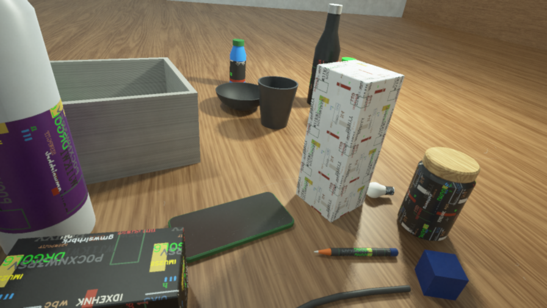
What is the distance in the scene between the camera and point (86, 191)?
336 millimetres

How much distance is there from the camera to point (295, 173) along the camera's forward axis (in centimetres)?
48.7

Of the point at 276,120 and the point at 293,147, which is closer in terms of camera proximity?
the point at 293,147

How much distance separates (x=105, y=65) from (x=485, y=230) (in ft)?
2.144

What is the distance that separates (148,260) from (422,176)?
12.13 inches

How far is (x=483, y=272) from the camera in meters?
0.347

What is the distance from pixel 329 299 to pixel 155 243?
17.5cm

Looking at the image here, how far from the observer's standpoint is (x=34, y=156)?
26.0 centimetres

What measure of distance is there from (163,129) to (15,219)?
0.198 meters

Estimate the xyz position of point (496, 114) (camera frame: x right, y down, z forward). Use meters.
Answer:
(0.622, -0.110, 0.826)

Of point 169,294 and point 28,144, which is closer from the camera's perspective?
point 169,294

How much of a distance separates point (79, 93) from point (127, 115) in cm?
20.4

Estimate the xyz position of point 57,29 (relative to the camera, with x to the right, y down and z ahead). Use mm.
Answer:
(-899, -518, 1228)

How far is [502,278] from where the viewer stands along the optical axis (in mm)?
342

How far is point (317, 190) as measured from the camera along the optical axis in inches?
15.69

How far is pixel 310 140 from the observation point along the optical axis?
38.4 centimetres

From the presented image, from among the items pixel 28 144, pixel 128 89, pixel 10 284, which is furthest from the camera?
pixel 128 89

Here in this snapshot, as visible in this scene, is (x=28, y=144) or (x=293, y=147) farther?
(x=293, y=147)

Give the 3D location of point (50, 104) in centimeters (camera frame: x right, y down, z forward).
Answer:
(-19.8, -4.4, 26.3)

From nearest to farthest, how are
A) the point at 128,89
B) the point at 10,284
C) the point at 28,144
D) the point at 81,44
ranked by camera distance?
the point at 10,284 < the point at 28,144 < the point at 128,89 < the point at 81,44

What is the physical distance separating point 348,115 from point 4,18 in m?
0.303

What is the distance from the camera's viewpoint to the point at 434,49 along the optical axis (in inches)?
66.10

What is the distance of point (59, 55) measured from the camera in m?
0.920
